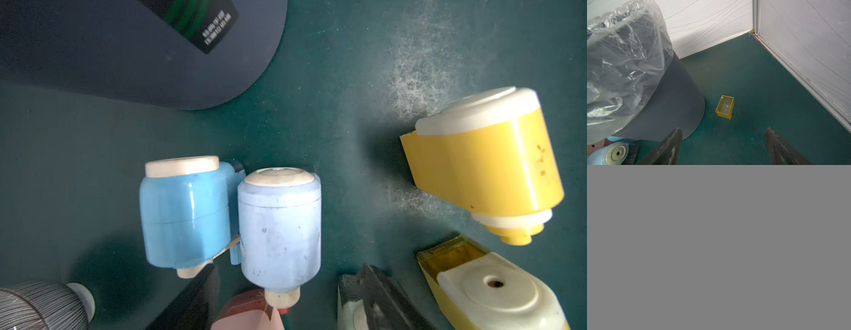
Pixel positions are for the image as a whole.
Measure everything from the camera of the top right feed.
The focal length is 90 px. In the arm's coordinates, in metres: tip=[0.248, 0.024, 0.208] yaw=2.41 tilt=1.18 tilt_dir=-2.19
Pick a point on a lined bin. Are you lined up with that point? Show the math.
Lined bin: pixel (672, 107)
Going straight down, the gripper lands at: (741, 152)
Offset right in the image ≈ -0.128 m
Offset up in the image ≈ 0.065 m
Image right, in the arm's axes = (cos(yaw), sin(yaw)) = (cos(2.41), sin(2.41)) = (-0.744, 0.668)
Image up, in the arm's axes = (-sin(yaw), cos(yaw)) = (-0.668, -0.744)
Move = offset right × image right + offset up × image up = -0.128 × (-0.744, 0.668) + 0.065 × (-0.668, -0.744) = (0.052, -0.134) m
Goal = tip + move = (0.248, 0.024) + (0.052, -0.134) = (0.300, -0.110) m
Length of the move = √(0.052² + (-0.134)²) = 0.144 m
Lined up (within 0.02 m)? 0.144 ≥ 0.02, so no
